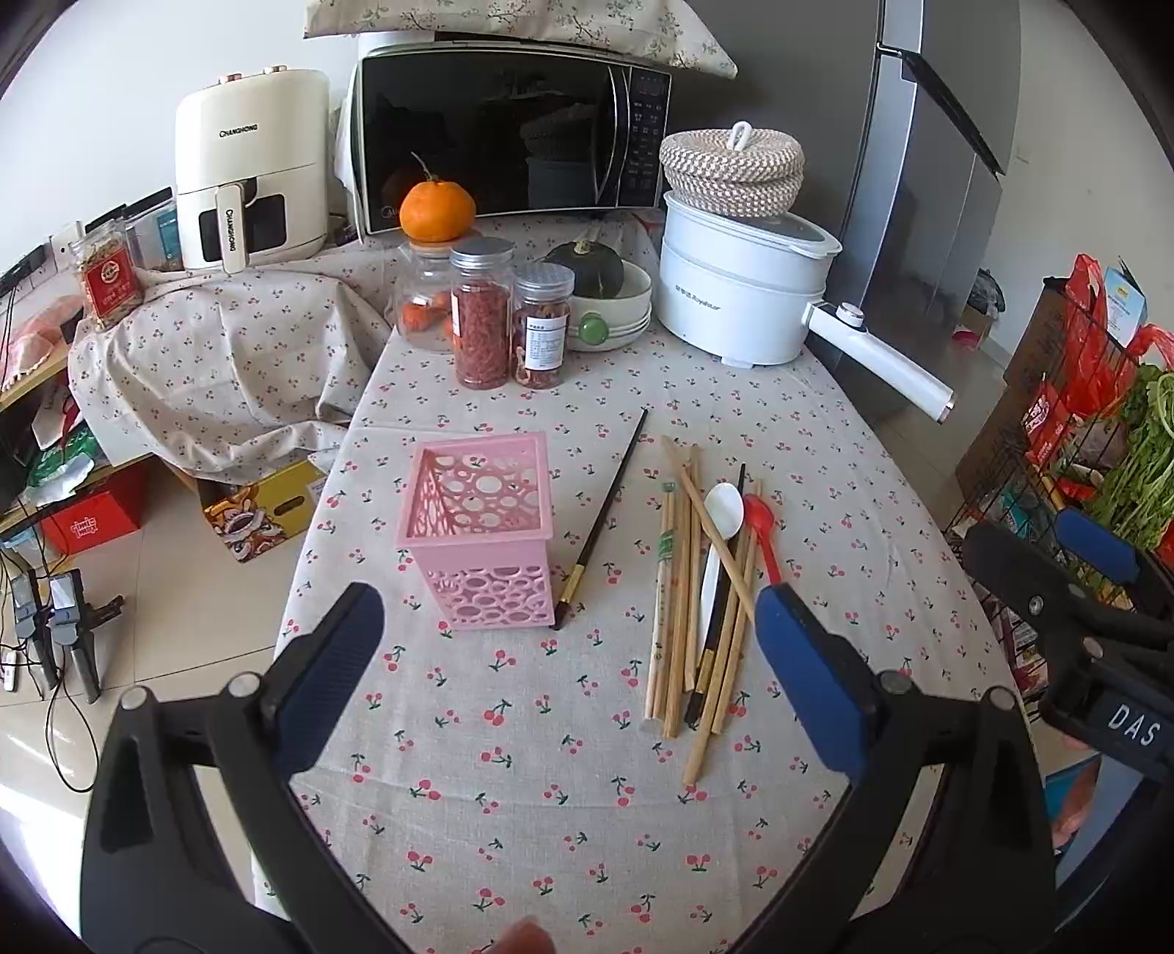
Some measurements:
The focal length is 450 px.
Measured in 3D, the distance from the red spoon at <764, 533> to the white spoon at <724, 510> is 3.8 centimetres.
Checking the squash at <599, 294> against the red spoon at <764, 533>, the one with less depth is the red spoon.
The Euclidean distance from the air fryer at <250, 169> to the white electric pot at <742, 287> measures 62.1 centimetres.
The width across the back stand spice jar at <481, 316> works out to 5.3 centimetres.
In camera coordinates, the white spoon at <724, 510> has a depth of 34.8 centimetres.
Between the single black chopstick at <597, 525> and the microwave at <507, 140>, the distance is 50.2 centimetres.
